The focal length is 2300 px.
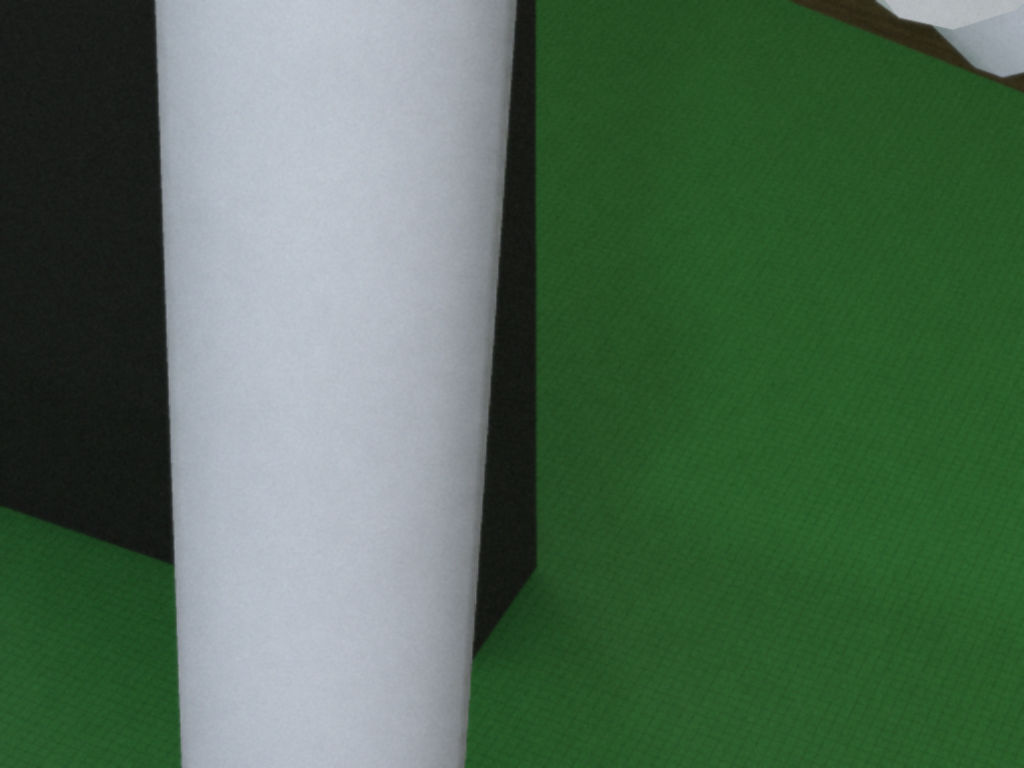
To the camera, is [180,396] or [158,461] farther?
[158,461]

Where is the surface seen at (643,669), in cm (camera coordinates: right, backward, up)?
(13.0, -228.6, -28.3)

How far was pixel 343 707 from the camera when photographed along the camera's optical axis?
0.463 meters

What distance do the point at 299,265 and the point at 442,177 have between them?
0.029 m

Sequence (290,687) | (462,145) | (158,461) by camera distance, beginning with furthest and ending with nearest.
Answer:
(158,461) → (290,687) → (462,145)

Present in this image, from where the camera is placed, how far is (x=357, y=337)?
1.343ft

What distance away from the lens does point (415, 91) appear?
0.384 meters

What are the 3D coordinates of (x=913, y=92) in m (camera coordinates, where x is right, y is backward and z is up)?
(0.547, -3.141, 0.397)

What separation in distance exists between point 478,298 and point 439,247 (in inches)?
0.84

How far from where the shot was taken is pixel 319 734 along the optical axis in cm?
46.7

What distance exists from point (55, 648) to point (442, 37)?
201.2 cm

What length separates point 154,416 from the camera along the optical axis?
2280 millimetres

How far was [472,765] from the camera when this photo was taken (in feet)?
7.179

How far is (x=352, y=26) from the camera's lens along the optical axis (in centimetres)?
37.3

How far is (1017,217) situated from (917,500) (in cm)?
57.4

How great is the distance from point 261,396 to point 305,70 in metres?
0.069

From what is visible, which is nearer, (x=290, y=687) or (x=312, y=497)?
(x=312, y=497)

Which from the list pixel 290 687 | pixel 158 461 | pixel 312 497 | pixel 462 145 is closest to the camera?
pixel 462 145

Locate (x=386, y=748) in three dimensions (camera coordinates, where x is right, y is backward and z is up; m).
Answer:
(-0.026, -0.474, -0.075)

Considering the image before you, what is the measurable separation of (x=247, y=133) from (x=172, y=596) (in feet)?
6.647

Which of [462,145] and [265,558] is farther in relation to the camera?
[265,558]

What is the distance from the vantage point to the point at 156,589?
238.2 centimetres

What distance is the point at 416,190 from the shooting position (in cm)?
39.6
